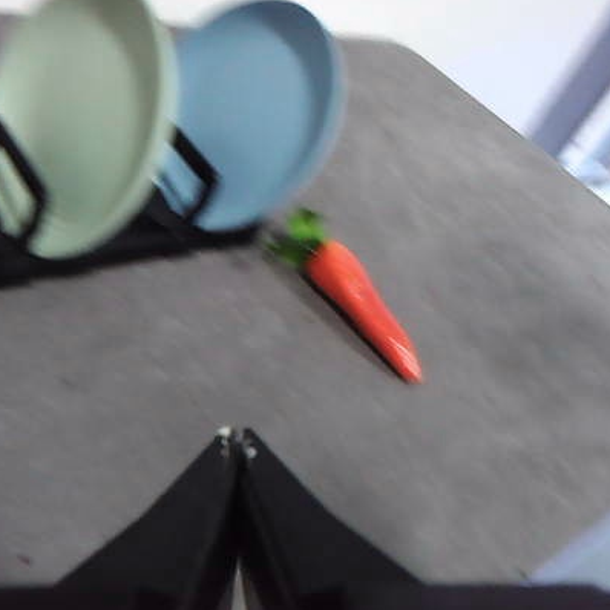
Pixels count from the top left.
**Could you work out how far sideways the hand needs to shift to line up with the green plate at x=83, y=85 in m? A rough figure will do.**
left: 0.11 m

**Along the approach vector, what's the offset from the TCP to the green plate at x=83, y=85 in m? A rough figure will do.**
~0.42 m

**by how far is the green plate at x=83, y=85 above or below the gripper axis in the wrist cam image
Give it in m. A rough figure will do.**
up: 0.05 m

